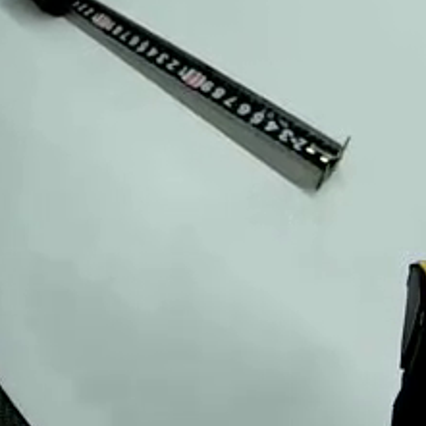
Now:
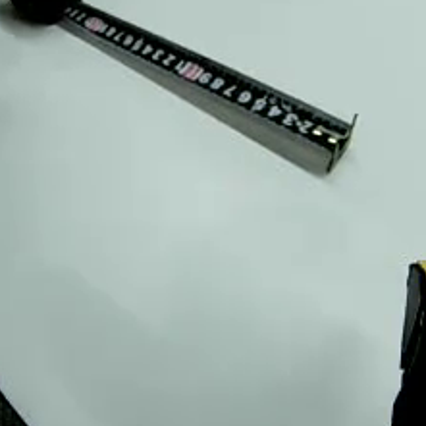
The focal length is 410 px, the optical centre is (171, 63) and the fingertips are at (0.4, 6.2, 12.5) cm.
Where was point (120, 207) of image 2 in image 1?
[116, 206]
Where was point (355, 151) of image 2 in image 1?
[345, 173]
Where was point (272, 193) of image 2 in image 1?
[262, 206]
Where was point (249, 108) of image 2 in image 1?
[247, 121]
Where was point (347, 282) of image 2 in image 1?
[328, 296]
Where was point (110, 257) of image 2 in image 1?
[104, 254]
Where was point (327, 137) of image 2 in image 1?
[319, 156]
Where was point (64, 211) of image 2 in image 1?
[62, 205]
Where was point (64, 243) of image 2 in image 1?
[60, 237]
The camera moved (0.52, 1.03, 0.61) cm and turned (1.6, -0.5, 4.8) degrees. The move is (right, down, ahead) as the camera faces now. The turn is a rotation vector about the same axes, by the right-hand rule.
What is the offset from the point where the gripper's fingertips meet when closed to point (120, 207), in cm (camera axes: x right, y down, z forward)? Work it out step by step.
Match in image 1: (116, 206)
Lens distortion: too large to triangulate
Estimated depth ≈ 18.6 cm
Right of the camera ≈ -2.4 cm
Down from the camera ≈ 6.8 cm
From the fingertips = (right, down, depth) - fingertips = (-2.4, 6.8, 18.6) - (0.4, 6.2, 12.5) = (-2.8, 0.6, 6.1) cm
Between the fingers? no
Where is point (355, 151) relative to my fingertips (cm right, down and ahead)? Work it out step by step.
Match in image 1: (345, 173)
Lens distortion: too large to triangulate
Estimated depth ≈ 19.0 cm
Right of the camera ≈ 9.3 cm
Down from the camera ≈ 4.5 cm
From the fingertips = (right, down, depth) - fingertips = (9.3, 4.5, 19.0) - (0.4, 6.2, 12.5) = (8.9, -1.7, 6.5) cm
Between the fingers? no
